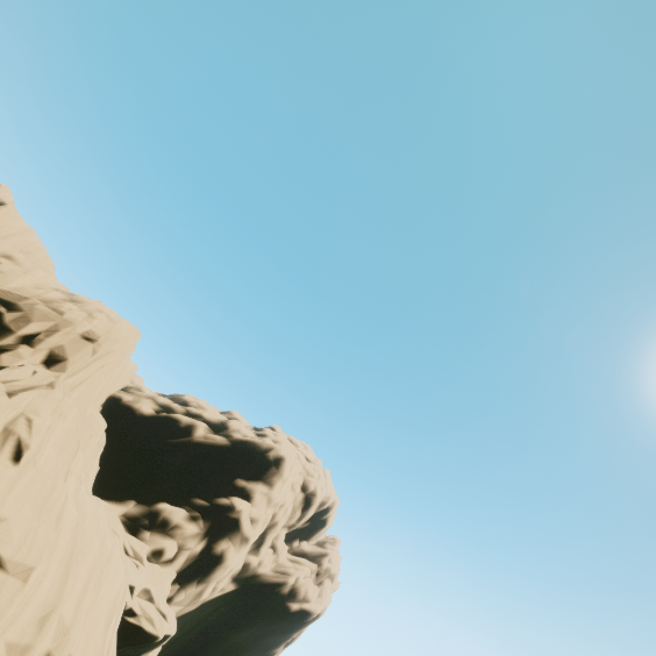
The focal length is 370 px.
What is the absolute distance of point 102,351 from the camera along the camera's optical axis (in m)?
20.5

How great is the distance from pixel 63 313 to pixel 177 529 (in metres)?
15.1

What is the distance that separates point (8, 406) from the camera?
42.0ft

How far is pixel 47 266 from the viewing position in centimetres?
3428

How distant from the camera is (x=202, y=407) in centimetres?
3422

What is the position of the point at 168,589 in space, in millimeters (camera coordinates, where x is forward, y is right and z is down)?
(21264, -9410, 15280)

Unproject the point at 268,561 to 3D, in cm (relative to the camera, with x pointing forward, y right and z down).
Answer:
(3254, -547, 2086)

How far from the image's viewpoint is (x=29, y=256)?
33178mm

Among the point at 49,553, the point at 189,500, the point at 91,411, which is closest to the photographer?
the point at 49,553

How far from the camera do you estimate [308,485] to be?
1454 inches

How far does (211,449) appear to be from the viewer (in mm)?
29469

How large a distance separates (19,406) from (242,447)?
1967 cm

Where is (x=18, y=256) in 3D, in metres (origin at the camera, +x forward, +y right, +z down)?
(23.68, -19.65, -4.45)

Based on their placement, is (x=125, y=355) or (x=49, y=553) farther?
(x=125, y=355)

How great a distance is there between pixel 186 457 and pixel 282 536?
542 inches

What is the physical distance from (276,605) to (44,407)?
2839cm

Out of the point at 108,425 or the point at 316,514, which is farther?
the point at 316,514

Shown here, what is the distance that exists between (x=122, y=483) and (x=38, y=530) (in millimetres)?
15363

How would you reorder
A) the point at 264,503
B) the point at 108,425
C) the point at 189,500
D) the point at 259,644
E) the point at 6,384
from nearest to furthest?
the point at 6,384 < the point at 189,500 < the point at 108,425 < the point at 264,503 < the point at 259,644

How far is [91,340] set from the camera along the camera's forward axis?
66.7 feet

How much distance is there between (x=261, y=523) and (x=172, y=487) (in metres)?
7.58

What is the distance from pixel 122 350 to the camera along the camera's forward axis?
914 inches
